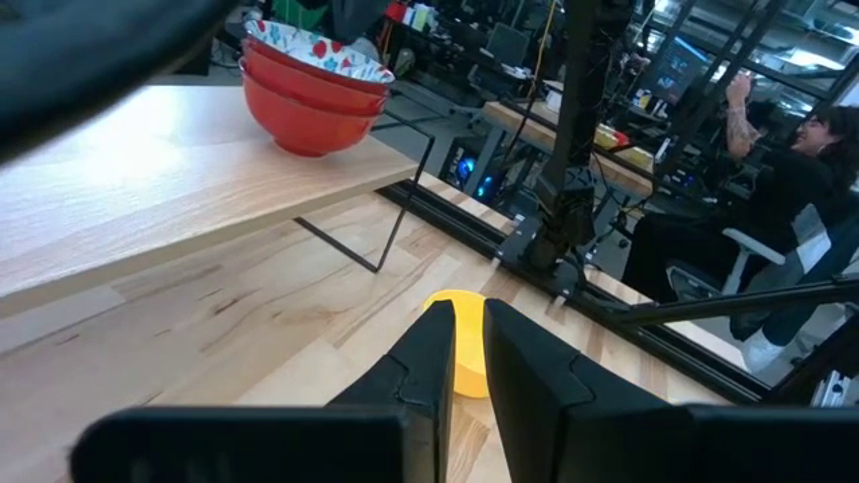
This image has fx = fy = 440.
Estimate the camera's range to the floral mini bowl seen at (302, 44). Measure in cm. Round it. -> 38
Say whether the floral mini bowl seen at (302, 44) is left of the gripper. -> yes
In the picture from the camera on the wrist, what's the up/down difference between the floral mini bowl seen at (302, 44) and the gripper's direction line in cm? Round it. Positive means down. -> -9
